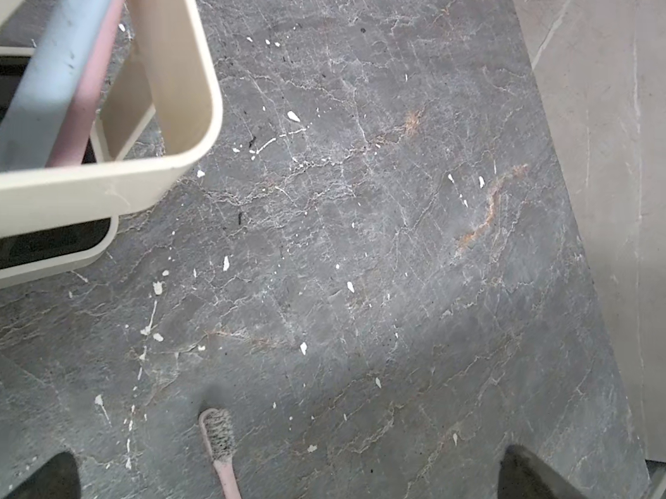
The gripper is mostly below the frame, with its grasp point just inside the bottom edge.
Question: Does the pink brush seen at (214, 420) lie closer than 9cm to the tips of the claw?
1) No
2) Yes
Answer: 1)

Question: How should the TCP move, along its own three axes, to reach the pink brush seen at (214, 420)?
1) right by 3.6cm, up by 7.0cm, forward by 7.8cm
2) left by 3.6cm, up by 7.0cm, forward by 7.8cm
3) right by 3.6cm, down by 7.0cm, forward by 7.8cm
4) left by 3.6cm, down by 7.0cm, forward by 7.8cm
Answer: 4)

